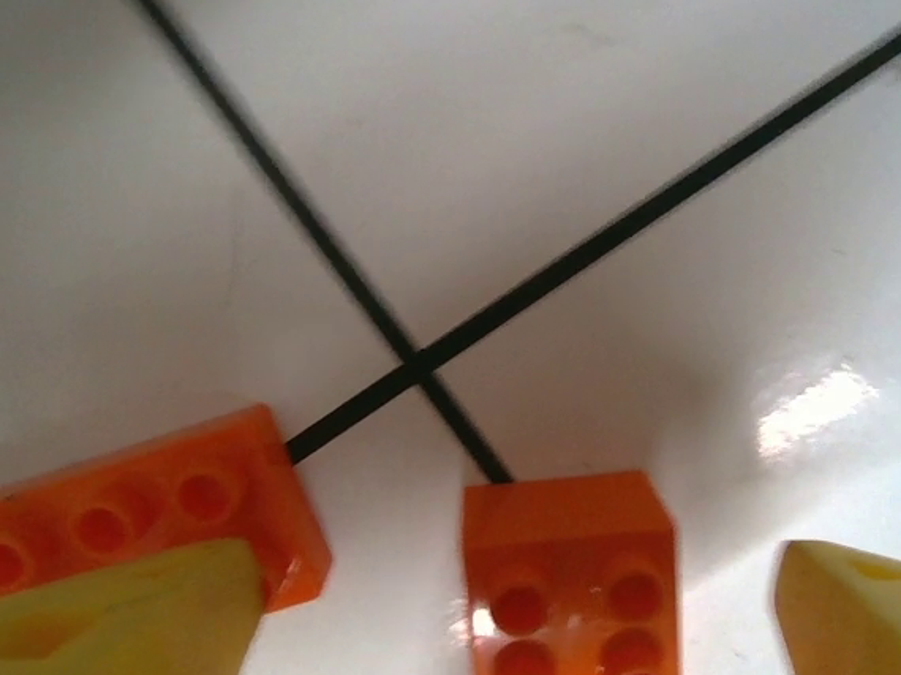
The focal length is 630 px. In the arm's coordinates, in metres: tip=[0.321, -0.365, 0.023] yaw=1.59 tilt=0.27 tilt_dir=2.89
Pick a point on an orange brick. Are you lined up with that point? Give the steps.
Orange brick: pixel (566, 555)
Where the gripper would land: (512, 569)
Offset right in the picture ≈ 0.007 m
Offset up in the picture ≈ 0.005 m
Picture right, in the arm's axes = (cos(yaw), sin(yaw)) = (cos(1.59), sin(1.59)) = (-0.019, 1.000)
Picture up, in the arm's axes = (-sin(yaw), cos(yaw)) = (-1.000, -0.019)
Move = offset right * picture right + offset up * picture up = 0.007 * (-0.019, 1.000) + 0.005 * (-1.000, -0.019) = (-0.005, 0.007) m
Goal = tip + move = (0.321, -0.365) + (-0.005, 0.007) = (0.316, -0.358) m
Length of the move = sqrt((-0.005)^2 + 0.007^2) = 0.009 m
Lined up (within 0.02 m)? 0.009 < 0.02, so yes
